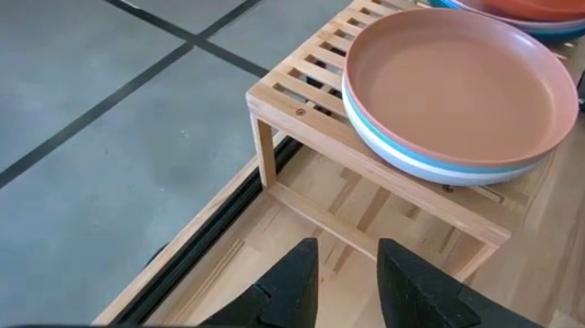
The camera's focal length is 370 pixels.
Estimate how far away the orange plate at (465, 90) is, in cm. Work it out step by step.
Physical span: about 18.2 cm
Edges: (349, 53), (572, 123)
Span in pixels = sqrt((572 - 349)^2 + (123 - 53)^2) = 234 px
Depth = focal length * physical span / span in pixels = 370 * 18.2 / 234 = 28.8 cm
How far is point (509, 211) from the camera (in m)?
0.276
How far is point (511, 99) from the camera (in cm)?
30.9
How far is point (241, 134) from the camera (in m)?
1.667
